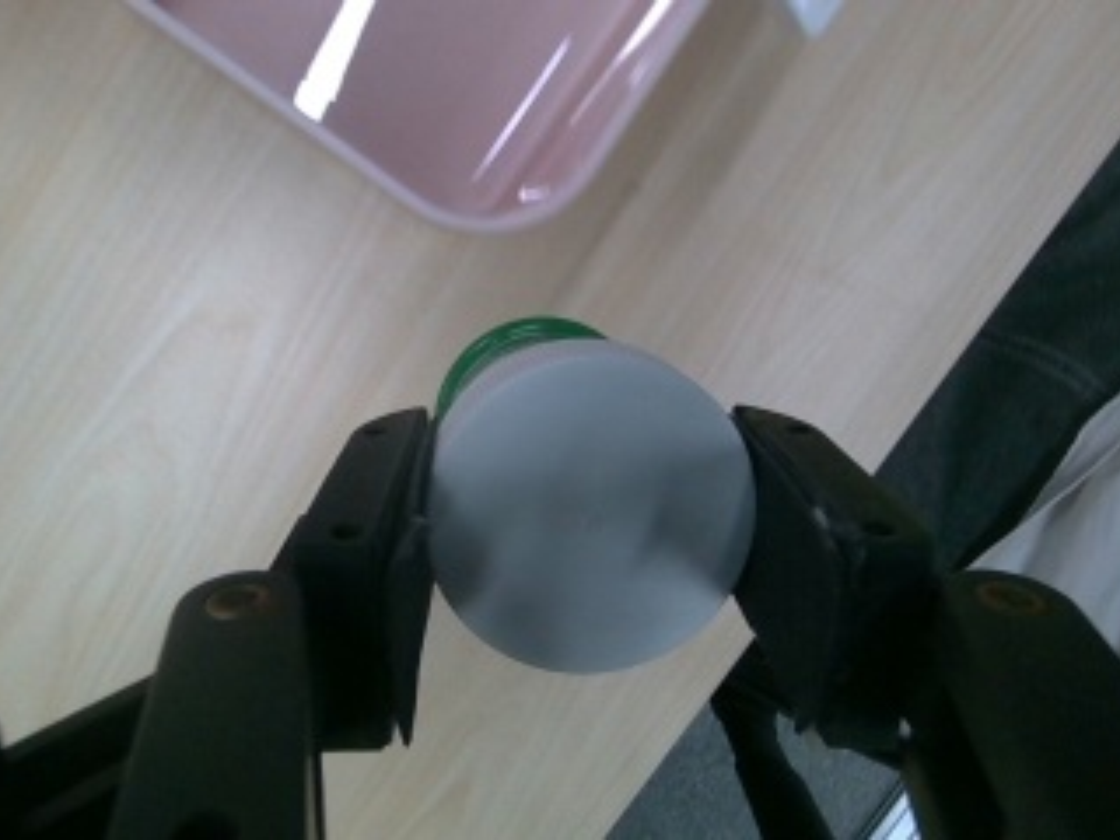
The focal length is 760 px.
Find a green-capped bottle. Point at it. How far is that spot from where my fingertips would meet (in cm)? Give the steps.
Where the fingertips would meet: at (572, 470), depth ≈ 11.4 cm
Green-capped bottle: at (589, 526), depth ≈ 9.2 cm
Ahead = object depth − fingertip depth = 9.2 − 11.4 = -2.2 cm
Right of the fingertips ≈ 0.0 cm
Down from the fingertips ≈ 0.5 cm
Distance = √(ahead² + right² + down²) = √((-2.2)² + 0.0² + 0.5²) = 2.3 cm
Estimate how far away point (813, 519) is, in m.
0.08
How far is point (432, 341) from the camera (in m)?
0.28
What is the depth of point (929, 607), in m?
0.07
